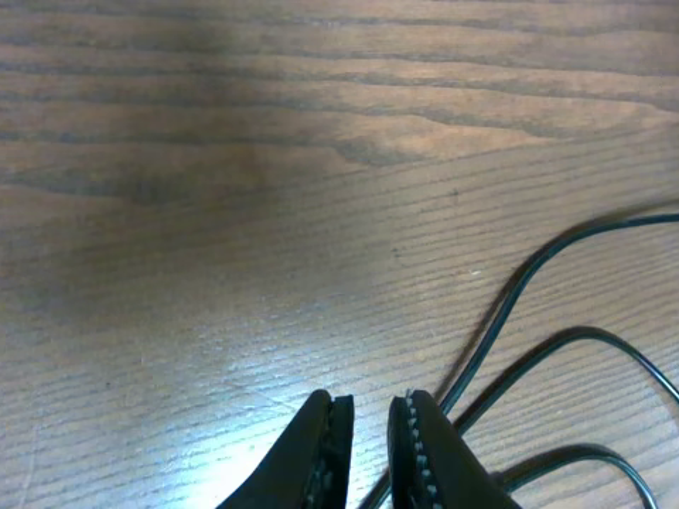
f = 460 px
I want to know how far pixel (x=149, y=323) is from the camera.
Approx. 0.166 metres.
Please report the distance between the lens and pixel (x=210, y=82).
Approx. 0.179 metres.
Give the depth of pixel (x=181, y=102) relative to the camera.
Approx. 0.175 metres.
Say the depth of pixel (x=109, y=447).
Approx. 0.160 metres.
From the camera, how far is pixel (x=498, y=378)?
Approx. 0.197 metres.
